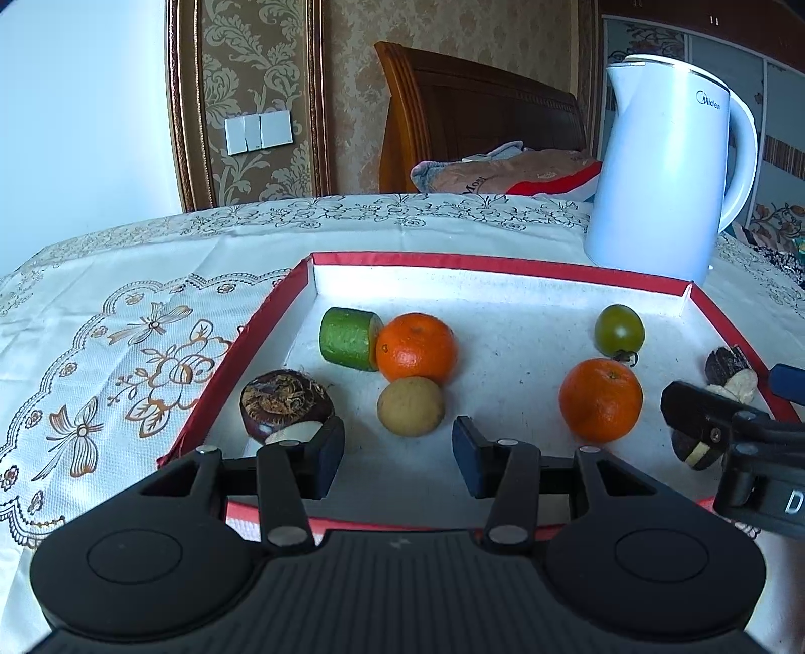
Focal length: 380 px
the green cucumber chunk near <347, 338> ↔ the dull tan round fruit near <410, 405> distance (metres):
0.055
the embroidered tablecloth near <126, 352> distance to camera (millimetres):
227
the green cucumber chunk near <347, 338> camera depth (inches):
7.8
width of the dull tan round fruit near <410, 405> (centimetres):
3.1
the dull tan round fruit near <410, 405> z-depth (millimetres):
165
